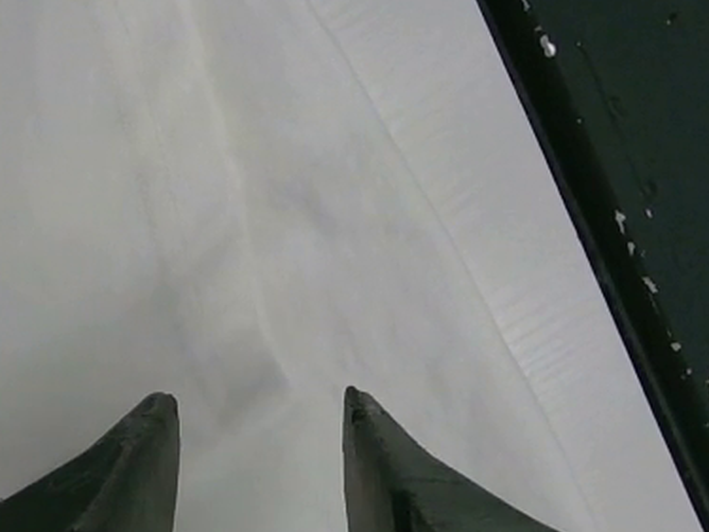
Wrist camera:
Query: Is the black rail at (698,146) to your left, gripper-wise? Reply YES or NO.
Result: NO.
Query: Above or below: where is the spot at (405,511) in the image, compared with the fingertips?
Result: Below.
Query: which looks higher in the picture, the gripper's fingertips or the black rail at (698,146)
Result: The black rail at (698,146).
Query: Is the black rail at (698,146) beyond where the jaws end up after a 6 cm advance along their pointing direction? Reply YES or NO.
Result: YES.
